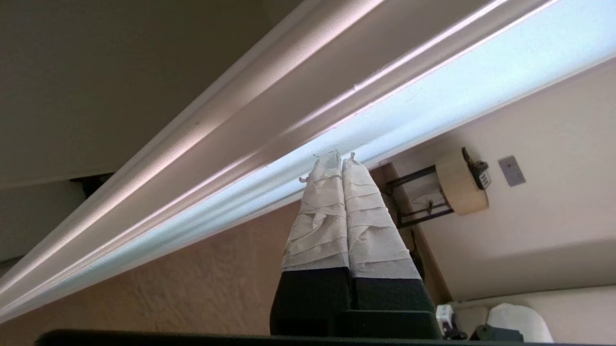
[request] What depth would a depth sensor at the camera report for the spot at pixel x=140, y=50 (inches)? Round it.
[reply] I'd say 17 inches.
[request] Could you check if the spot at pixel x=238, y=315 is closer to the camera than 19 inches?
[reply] No
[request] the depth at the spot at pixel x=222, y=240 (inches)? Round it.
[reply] Approximately 43 inches.
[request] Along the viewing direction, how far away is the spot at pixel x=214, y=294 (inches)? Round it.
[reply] Somewhere near 39 inches.
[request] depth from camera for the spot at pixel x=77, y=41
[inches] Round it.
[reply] 15 inches or so.
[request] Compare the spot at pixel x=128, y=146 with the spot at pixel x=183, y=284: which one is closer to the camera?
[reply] The spot at pixel x=128, y=146 is closest.
